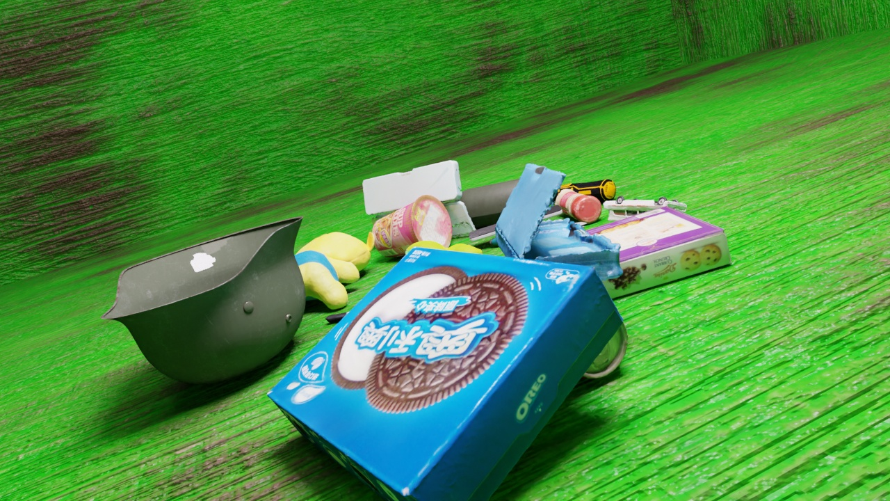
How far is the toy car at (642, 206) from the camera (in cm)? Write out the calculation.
Edge pixels: (608, 215), (686, 204)
Physical span parallel to the image plane: about 10.7 cm
Span in pixels = sqrt((686 - 608)^2 + (215 - 204)^2) = 79 px
Focal length: about 640 px
Depth = focal length * physical span / span in pixels = 640 * 10.7 / 79 = 86.7 cm
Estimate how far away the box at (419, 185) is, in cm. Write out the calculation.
Edge pixels: (364, 204), (464, 204)
Physical span parallel to the image plane: about 17.5 cm
Span in pixels = 464 - 364 = 100 px
Depth = focal length * physical span / span in pixels = 640 * 17.5 / 100 = 112.0 cm
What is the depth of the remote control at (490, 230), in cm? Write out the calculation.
Edge pixels: (469, 239), (562, 210)
Physical span parallel to the image plane: about 14.9 cm
Span in pixels = sqrt((562 - 469)^2 + (239 - 210)^2) = 97 px
Depth = focal length * physical span / span in pixels = 640 * 14.9 / 97 = 98.3 cm
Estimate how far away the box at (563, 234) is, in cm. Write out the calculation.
Edge pixels: (496, 223), (619, 254)
Physical span parallel to the image plane: about 12.7 cm
Span in pixels = sqrt((619 - 496)^2 + (254 - 223)^2) = 127 px
Depth = focal length * physical span / span in pixels = 640 * 12.7 / 127 = 64.0 cm
